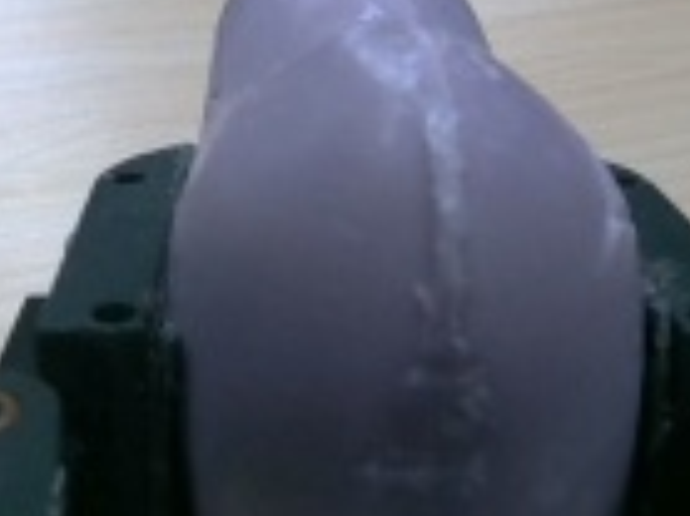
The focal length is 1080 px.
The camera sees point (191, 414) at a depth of 77 mm.
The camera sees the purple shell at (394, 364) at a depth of 65 mm.
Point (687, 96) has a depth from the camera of 439 mm.
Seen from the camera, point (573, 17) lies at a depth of 486 mm.
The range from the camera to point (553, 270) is 69 mm.
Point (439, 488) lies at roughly 67 mm from the camera.
